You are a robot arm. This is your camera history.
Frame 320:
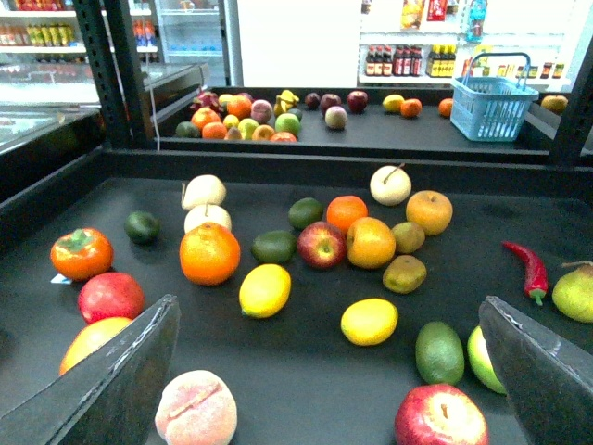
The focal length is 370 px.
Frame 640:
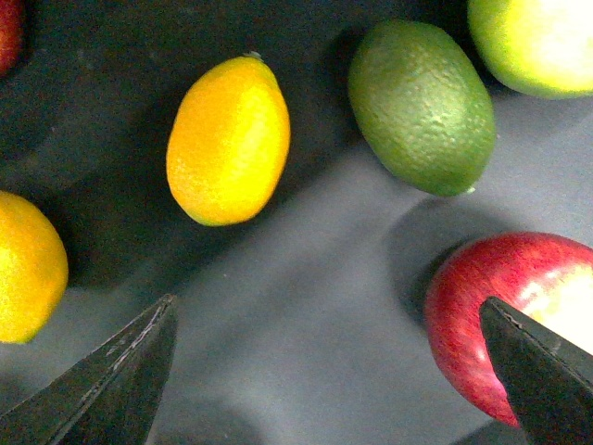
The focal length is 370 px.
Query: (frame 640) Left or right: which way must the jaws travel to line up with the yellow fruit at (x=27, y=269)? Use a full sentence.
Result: Relative to the end effector, the yellow fruit at (x=27, y=269) falls on the left.
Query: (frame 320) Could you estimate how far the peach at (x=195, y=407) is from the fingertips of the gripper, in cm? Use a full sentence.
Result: From the fingertips, the distance to the peach at (x=195, y=407) comes to 32.4cm.
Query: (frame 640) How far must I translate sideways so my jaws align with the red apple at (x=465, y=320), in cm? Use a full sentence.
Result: Relative to the jaws, the side-to-side position of the red apple at (x=465, y=320) is 6.4cm to the right.
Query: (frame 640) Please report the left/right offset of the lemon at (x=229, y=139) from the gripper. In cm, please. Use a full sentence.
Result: The lateral offset of the lemon at (x=229, y=139) from the gripper fingertips is 3.8cm to the left.
